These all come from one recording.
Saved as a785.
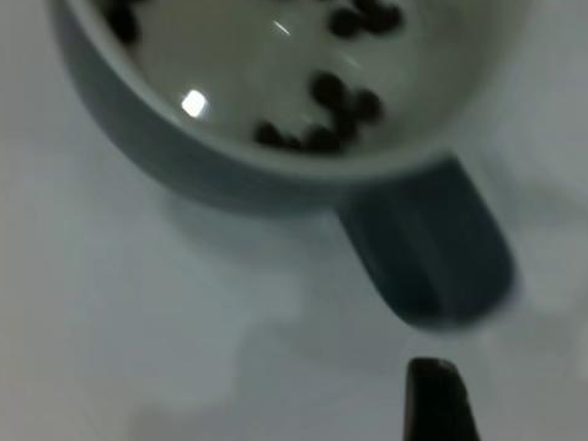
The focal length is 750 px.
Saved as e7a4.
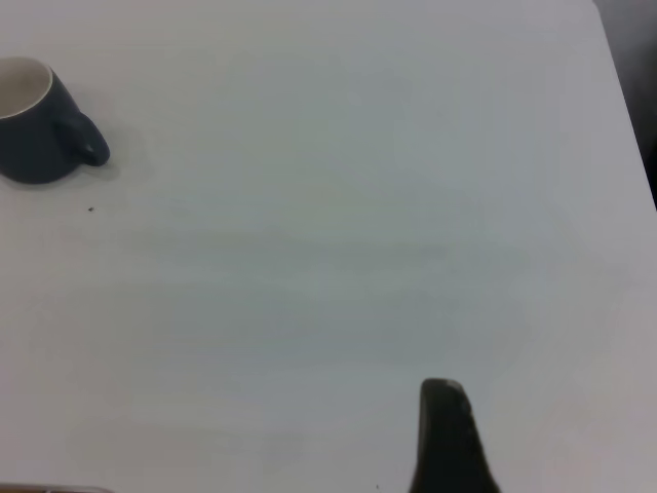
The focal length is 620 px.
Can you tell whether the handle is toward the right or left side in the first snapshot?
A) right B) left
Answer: A)
